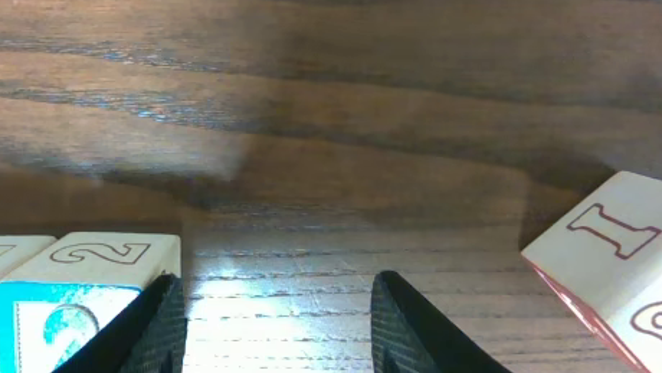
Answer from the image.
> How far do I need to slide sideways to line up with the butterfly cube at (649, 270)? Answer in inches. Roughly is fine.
Just about 3 inches to the right.
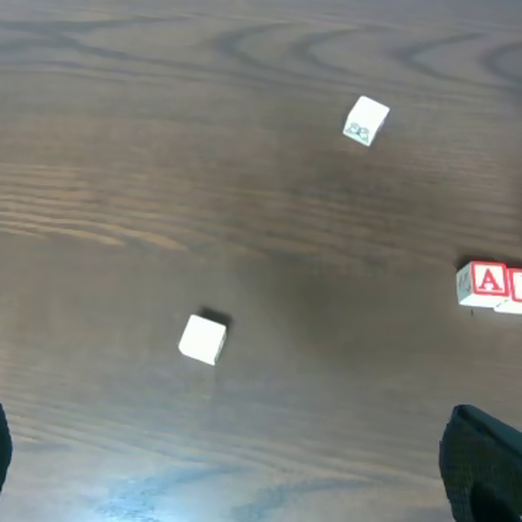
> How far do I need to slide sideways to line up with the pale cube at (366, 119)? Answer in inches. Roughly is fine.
Just about 5 inches to the right.
